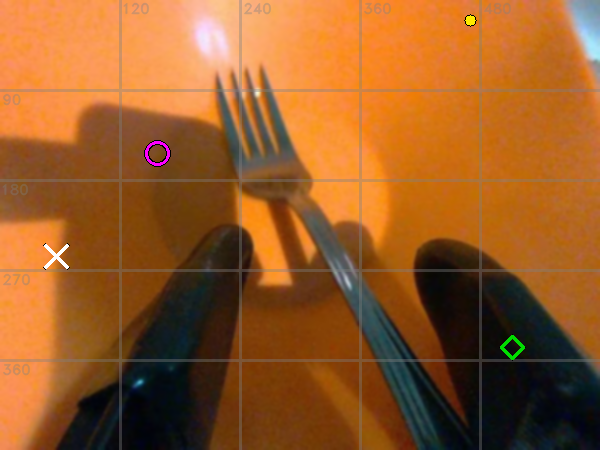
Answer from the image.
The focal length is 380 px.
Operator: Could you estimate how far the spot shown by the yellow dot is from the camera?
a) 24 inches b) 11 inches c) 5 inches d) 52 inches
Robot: c
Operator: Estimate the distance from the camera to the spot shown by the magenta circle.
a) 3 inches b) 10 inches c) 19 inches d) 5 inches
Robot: d
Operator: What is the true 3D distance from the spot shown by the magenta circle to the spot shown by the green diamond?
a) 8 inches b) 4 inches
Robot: b
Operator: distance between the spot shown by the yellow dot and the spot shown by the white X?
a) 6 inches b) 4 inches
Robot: a
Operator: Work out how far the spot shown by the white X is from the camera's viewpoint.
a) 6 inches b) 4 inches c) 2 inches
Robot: b
